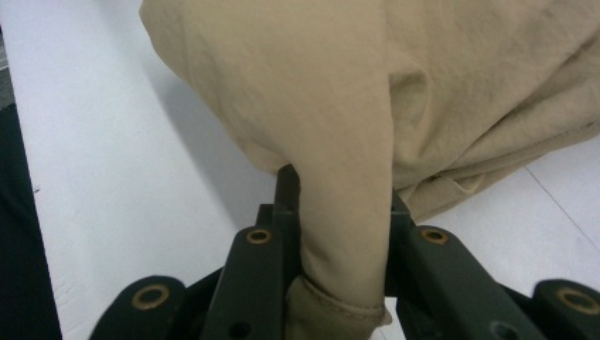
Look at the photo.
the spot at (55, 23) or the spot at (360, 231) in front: the spot at (360, 231)
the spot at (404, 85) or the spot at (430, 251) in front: the spot at (430, 251)
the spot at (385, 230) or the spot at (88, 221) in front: the spot at (385, 230)
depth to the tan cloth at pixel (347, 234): 6.9 cm
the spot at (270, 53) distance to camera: 7.0 cm
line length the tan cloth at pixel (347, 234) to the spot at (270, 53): 4.5 cm
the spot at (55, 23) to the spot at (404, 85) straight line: 19.7 cm
